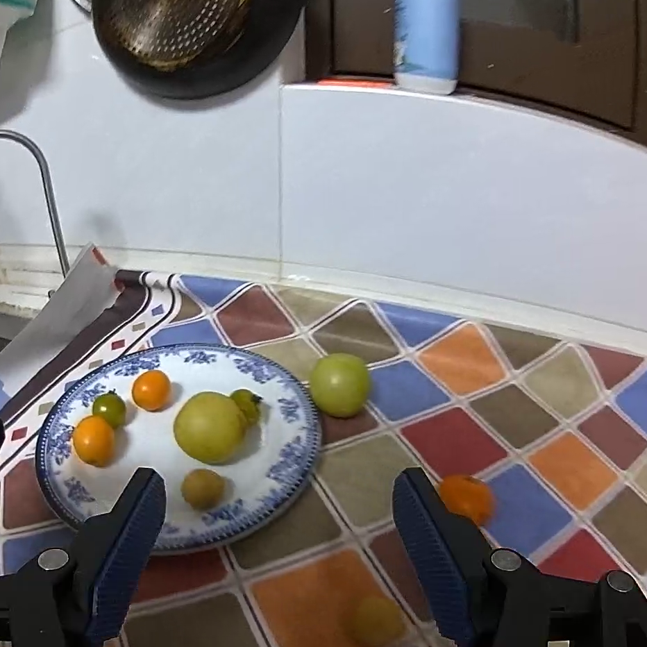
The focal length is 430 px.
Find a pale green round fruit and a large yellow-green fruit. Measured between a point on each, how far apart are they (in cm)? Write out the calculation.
Pale green round fruit: pixel (340, 377), depth ~ 32.0 cm
Large yellow-green fruit: pixel (209, 427), depth ~ 27.6 cm
Difference across the image ~ 9.7 cm
Depth difference = 32.0 - 27.6 = 4.4 cm
Straight-line distance = sqrt(difference across the image**2 + depth difference**2) = sqrt(9.7**2 + 4.4**2) = 10.7 cm
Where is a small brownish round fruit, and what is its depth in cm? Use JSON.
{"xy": [201, 486], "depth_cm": 25.7}
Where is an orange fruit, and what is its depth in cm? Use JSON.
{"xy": [467, 496], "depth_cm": 23.1}
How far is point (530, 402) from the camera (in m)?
0.35
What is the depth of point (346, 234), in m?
0.41
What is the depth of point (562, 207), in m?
0.32
